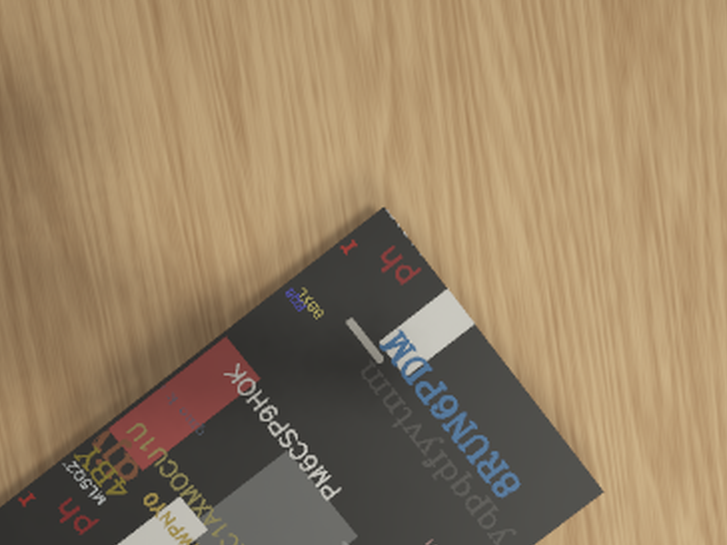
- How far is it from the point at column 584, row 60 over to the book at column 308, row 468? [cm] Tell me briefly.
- Straight line: 19.6cm.
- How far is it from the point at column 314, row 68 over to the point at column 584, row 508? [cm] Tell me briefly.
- Straight line: 21.1cm.
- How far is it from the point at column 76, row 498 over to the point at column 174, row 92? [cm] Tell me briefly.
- Straight line: 16.5cm.
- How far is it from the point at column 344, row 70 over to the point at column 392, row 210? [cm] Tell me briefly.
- Straight line: 5.8cm.
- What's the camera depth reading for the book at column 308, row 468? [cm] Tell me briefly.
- About 24.6cm.
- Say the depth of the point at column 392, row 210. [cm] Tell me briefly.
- The depth is 25.6cm.
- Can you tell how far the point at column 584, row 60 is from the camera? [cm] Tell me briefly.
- 25.0cm from the camera.
